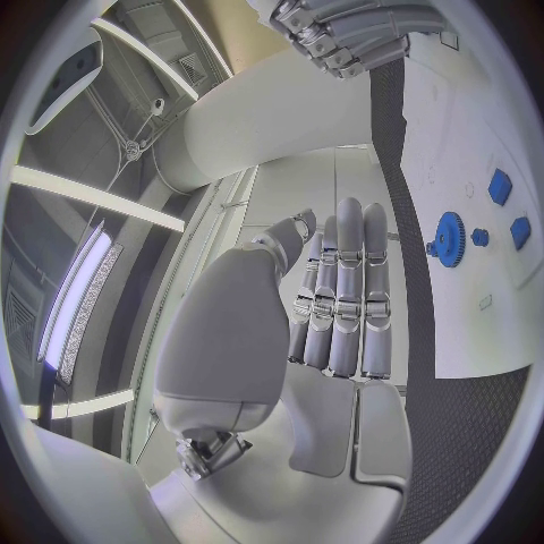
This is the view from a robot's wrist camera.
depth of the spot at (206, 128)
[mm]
1032 mm

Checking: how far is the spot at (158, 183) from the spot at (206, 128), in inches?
33 in

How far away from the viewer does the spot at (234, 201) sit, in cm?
183 cm

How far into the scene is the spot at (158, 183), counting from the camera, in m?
1.36 m

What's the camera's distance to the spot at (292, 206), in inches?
51 in

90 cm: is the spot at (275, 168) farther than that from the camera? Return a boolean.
true

